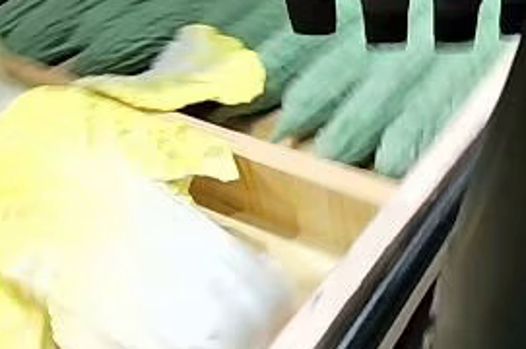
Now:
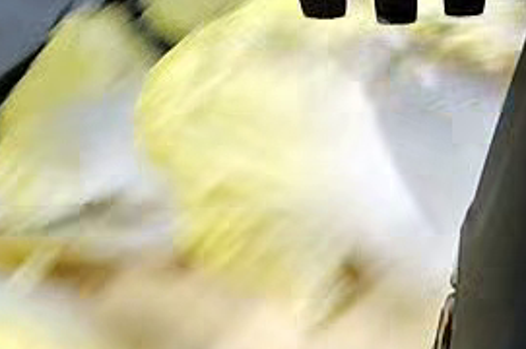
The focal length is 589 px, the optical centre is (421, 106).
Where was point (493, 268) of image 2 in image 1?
on the gripper
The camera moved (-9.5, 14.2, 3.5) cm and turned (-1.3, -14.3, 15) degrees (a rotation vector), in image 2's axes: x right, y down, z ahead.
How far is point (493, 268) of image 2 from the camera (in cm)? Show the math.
Same point in image 1: it moves with the camera, so can't triangulate
Depth ≈ 6.9 cm
